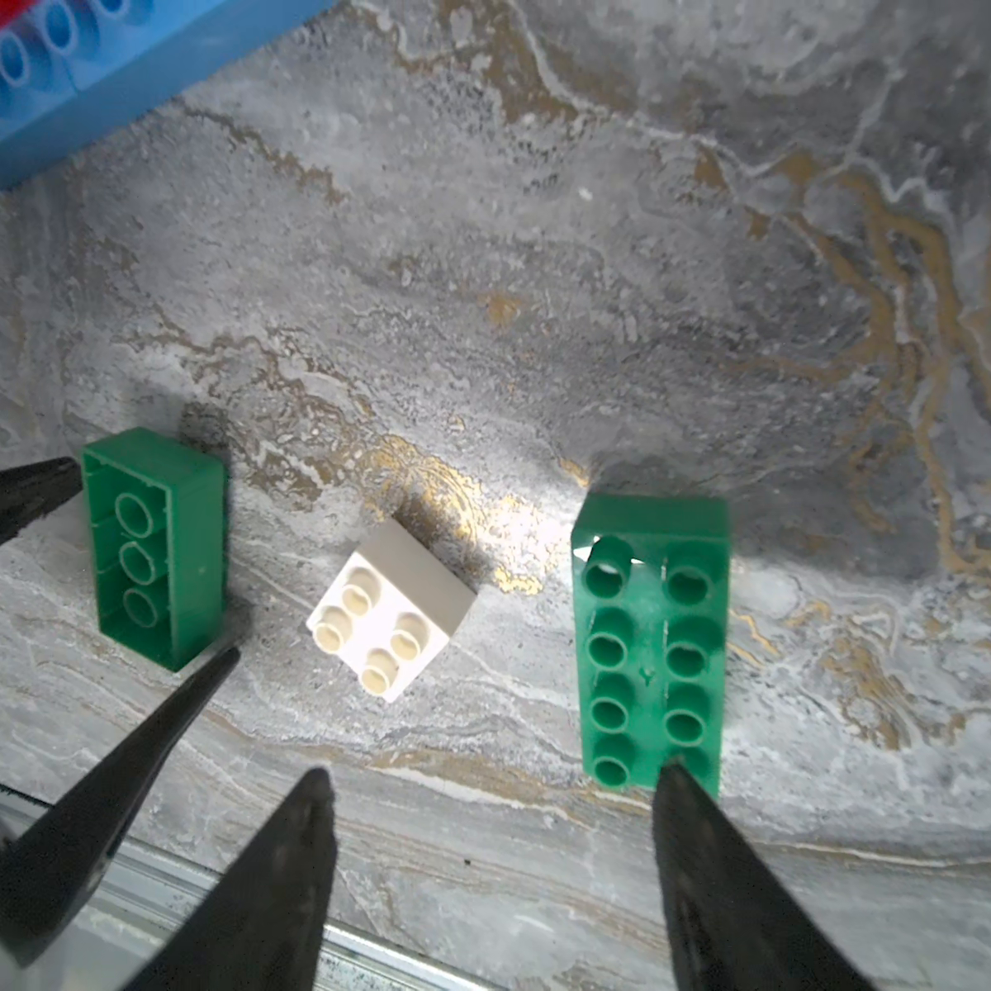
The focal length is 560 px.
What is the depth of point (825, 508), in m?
0.120
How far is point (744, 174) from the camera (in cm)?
10.5
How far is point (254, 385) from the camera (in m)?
0.156
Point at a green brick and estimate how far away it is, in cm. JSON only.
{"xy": [152, 486], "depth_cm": 16.4}
